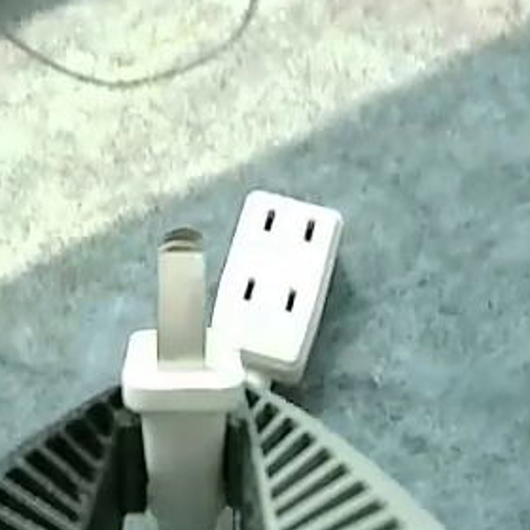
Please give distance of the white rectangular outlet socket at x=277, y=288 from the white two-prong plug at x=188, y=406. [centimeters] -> Roughly 12.7cm.
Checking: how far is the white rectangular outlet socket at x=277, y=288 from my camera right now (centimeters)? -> Looks like 24.0cm.
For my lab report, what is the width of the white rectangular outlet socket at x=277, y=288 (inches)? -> Best guess: 1.2in.
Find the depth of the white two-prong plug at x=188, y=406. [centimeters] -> It's 11.6cm away.
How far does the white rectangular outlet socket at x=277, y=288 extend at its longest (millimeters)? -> It's about 50mm long.
